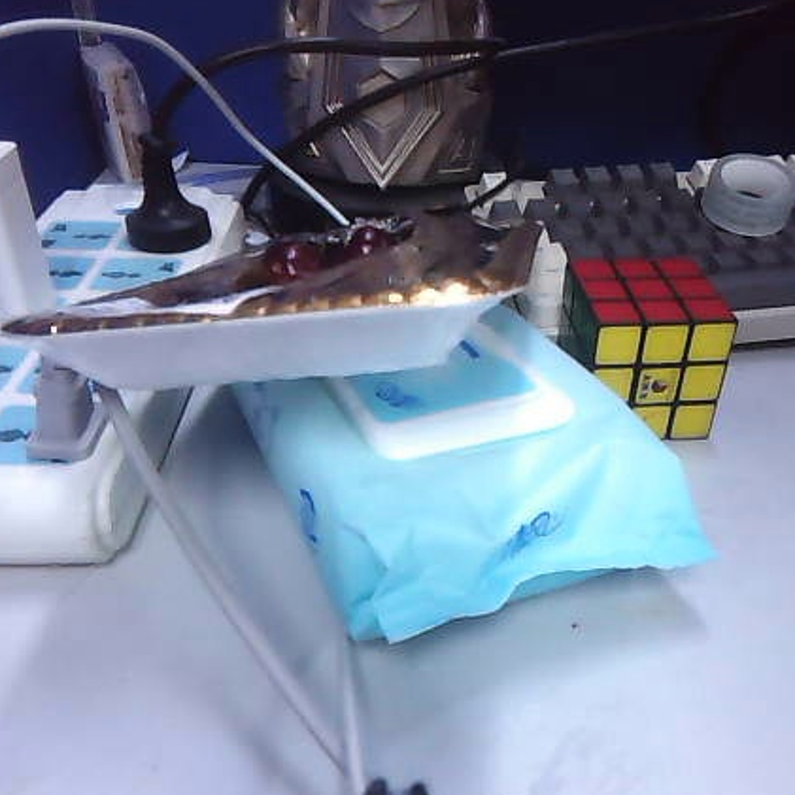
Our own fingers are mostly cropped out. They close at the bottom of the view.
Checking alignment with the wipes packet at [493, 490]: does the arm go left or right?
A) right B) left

A

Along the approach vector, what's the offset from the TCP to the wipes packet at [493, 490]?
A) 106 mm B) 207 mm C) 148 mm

C

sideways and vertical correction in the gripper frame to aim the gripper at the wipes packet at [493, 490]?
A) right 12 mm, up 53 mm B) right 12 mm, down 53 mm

B

